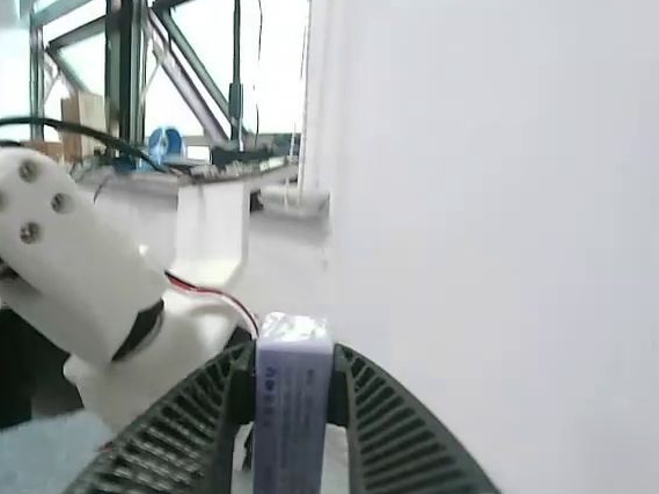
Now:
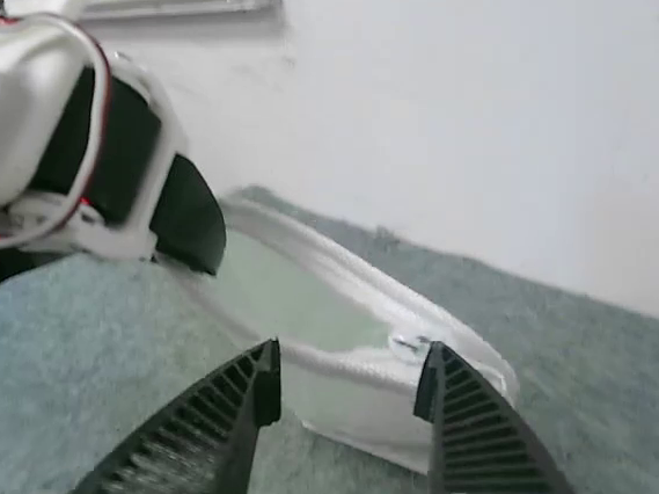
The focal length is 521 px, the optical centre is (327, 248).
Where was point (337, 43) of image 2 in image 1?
[370, 259]
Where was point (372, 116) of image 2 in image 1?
[391, 324]
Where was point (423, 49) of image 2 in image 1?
[443, 280]
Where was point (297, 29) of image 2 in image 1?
[337, 240]
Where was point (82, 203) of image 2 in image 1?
hidden
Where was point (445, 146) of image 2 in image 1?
[453, 365]
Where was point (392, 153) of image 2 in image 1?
[404, 360]
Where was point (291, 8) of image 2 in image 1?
[335, 223]
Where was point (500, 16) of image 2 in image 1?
[510, 271]
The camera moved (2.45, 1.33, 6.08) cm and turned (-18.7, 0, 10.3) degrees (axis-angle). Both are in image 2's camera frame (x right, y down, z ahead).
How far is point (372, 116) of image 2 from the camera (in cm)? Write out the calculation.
In image 1: (391, 324)
Lens distortion: small
Without the rotation = (391, 324) rotated by (18.7, 0, -10.3) degrees = (389, 140)
Parallax in y = 140 - 116 = 24 px
Pixels from centre = 140 - 248 = -108 px
Depth = (focal length * move down - pixels from centre * move ahead) / parallax = (521 * 1.33 - (-108) * 6.08) / 24 = (692.93 - (-656.64)) / 24 = 1349.57 / 24 = 56.2 cm
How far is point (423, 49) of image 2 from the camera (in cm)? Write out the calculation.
In image 1: (443, 280)
Lens distortion: small
Without the rotation = (443, 280) rotated by (18.7, 0, -10.3) degrees = (436, 85)
Parallax in y = 85 - 49 = 36 px
Pixels from centre = 85 - 248 = -163 px
Depth = (focal length * move down - pixels from centre * move ahead) / parallax = (521 * 1.33 - (-163) * 6.08) / 36 = (692.93 - (-991.04)) / 36 = 1683.97 / 36 = 46.8 cm
